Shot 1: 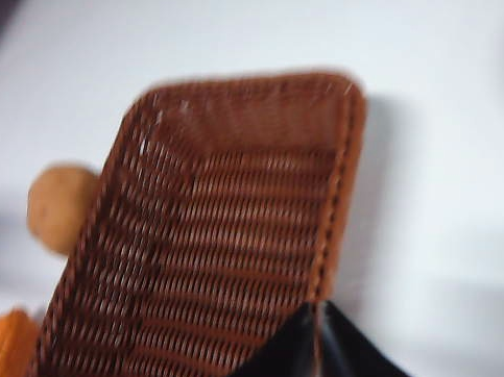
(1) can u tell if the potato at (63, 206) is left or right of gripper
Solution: Left.
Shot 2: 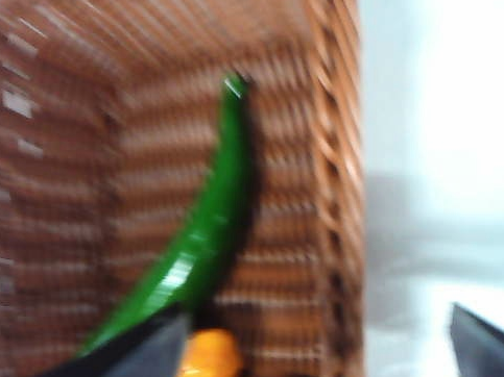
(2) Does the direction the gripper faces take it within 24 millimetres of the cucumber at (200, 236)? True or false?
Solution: False.
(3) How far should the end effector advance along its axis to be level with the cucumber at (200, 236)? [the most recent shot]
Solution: 64 millimetres.
